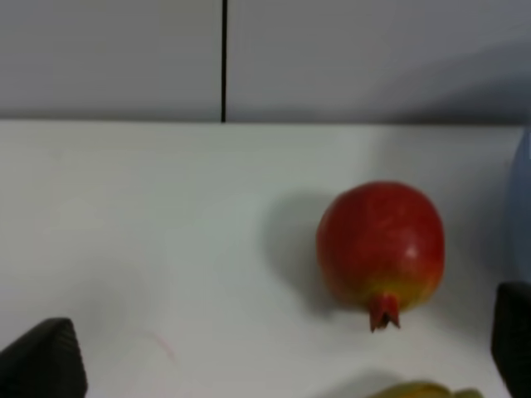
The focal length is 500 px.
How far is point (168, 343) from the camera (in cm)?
25.7
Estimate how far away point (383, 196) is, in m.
0.247
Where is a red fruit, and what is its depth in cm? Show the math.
Location: (380, 234)
Edge pixels: (334, 200), (430, 296)
Span in the image = √((430 − 334)² + (296 − 200)²) = 136 px
Physical span ≈ 6.6 cm
Distance from the camera = focal length × physical span / span in the image = 500 × 6.6 / 136 = 24.3 cm
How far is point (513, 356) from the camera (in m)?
0.100
